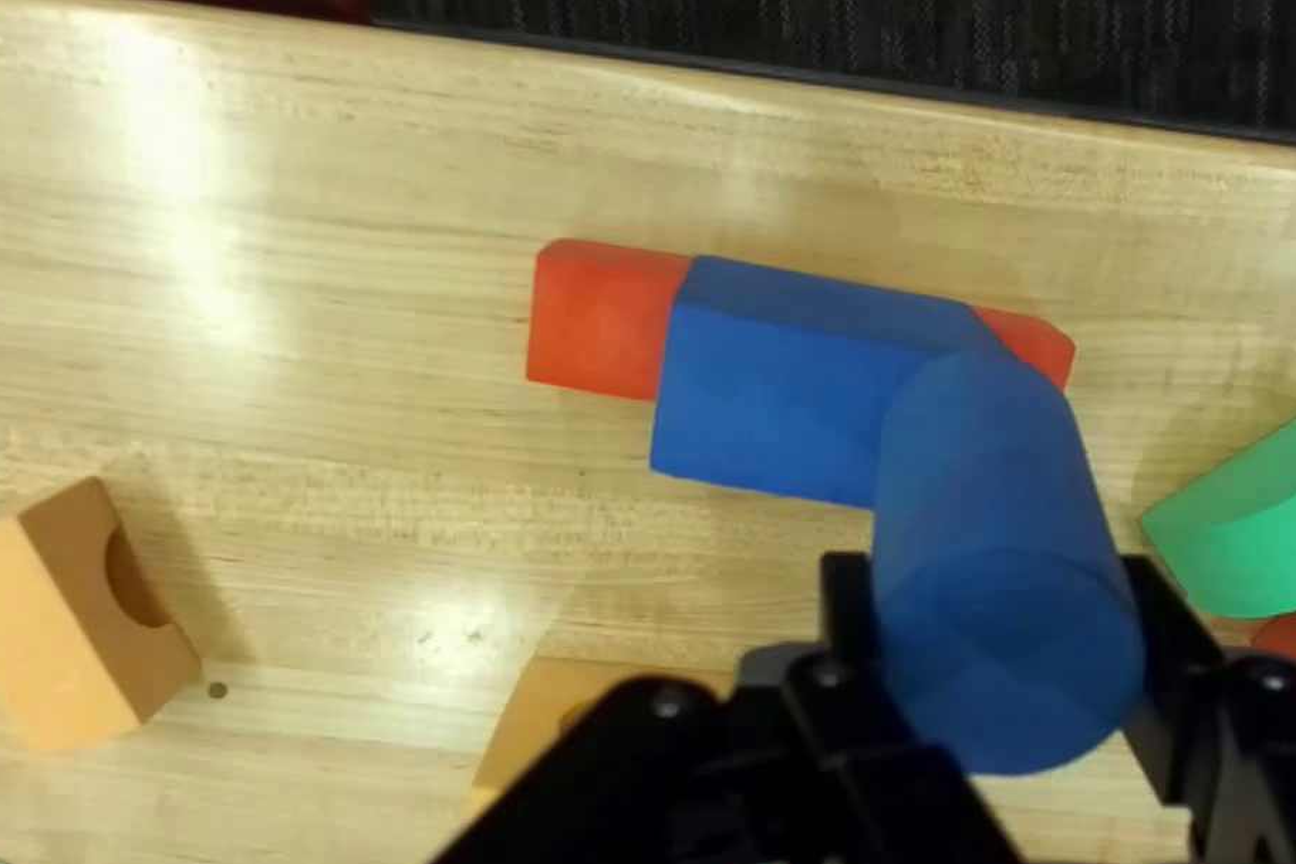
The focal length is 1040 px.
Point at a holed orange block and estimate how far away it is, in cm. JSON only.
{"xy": [532, 716], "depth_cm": 32.6}
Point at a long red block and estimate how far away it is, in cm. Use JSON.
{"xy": [603, 319], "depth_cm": 27.6}
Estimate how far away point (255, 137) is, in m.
0.303
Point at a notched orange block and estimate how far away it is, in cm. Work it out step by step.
Position in the image: (56, 611)
Edge pixels: (0, 514), (121, 734)
Size in pixels = sqrt((121 - 0)^2 + (734 - 514)^2) = 251 px
Real size: about 7.6 cm
Distance = focal length * real size / size in pixels = 1040 * 7.6 / 251 = 31.5 cm
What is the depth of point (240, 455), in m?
0.337
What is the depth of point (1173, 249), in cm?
31.4
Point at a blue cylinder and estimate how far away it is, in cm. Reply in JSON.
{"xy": [1008, 567], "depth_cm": 13.9}
